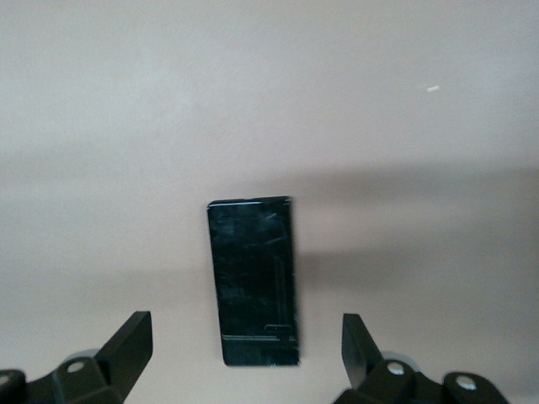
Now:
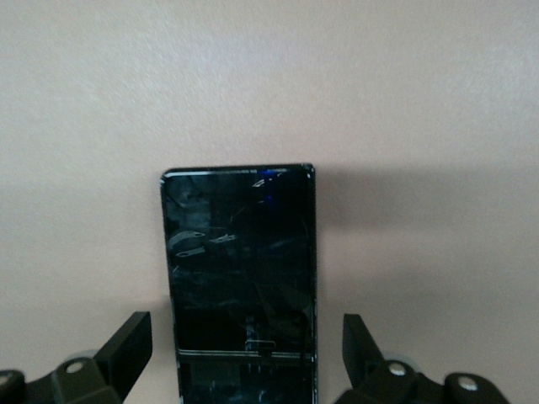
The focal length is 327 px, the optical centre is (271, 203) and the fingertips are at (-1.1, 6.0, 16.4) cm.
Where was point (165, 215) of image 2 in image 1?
[210, 227]
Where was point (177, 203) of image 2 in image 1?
[216, 220]
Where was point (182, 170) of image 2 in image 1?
[218, 202]
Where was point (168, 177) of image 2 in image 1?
[210, 206]
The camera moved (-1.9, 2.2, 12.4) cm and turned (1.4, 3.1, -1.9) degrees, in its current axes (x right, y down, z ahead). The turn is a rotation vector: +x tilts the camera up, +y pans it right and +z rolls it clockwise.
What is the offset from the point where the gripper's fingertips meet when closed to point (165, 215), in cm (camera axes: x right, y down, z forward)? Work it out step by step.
In image 1: (210, 227)
Lens distortion: small
Without the rotation = (210, 227) rotated by (-1.4, -3.1, 1.9) degrees = (190, 233)
Disparity in x = 190 − 165 = 25 px
Pixels from centre = 190 − 271 = -81 px
Depth = (focal length × move right − pixels from centre × move ahead) ÷ disparity = (327 × (-1.9) − (-81) × 12.4) ÷ 25 = (-621.3 − (-1004.4)) ÷ 25 = 383.1 ÷ 25 = 15.3 cm
Right of the camera = (x − centre x) × depth ÷ focal length = (165 − 271) × 15.3 ÷ 327 = -5.0 cm
Down from the camera = (y − centre y) × depth ÷ focal length = (215 − 203) × 15.3 ÷ 327 = 0.6 cm
Offset = (right, down, depth) − fingertips = (-5.0, 0.6, 15.3) − (-1.1, 6.0, 16.4) = (-3.9, -5.4, -1.1) cm
Between the fingers? no
